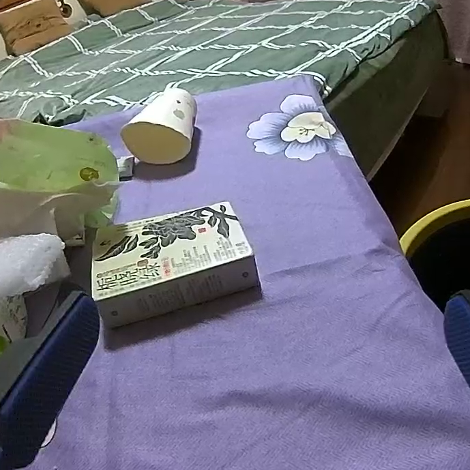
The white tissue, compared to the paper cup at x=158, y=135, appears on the left side in the image.
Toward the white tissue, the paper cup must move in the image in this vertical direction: down.
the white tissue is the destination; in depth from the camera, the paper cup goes closer
